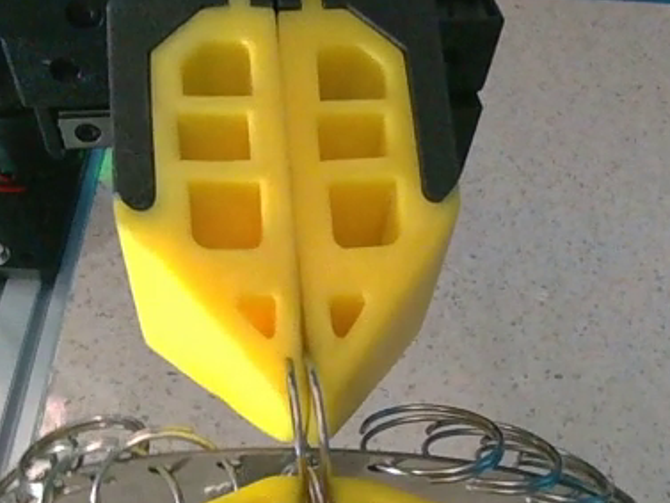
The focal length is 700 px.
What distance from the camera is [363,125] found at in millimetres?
106

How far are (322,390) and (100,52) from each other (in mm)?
83

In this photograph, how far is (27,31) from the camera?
0.127 metres

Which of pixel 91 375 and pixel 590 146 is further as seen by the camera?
pixel 590 146

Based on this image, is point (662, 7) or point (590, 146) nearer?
point (590, 146)

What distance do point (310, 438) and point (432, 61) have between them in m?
0.060

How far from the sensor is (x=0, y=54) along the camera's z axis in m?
0.359

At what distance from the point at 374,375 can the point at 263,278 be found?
0.073 ft

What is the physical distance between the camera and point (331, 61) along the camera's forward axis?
110 millimetres

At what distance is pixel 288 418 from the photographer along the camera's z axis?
0.305ft

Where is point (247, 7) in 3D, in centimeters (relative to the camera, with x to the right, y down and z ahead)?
(-1.4, -3.9, 11.0)

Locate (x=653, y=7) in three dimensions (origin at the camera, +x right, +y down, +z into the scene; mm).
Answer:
(298, -229, 661)

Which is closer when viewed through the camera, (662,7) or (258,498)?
(258,498)

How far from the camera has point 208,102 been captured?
4.03 inches

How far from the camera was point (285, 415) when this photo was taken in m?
0.093

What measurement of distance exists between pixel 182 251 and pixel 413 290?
0.107 ft

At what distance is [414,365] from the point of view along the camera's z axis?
41.4 cm

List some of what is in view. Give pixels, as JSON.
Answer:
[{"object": "keyring", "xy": [548, 498]}]
